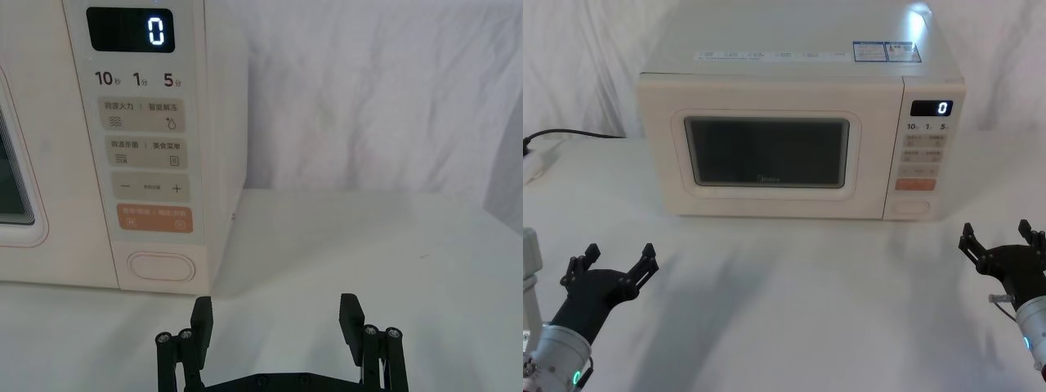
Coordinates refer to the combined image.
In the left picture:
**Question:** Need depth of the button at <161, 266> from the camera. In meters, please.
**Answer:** approximately 0.268 meters

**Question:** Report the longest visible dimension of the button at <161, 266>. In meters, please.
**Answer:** approximately 0.057 meters

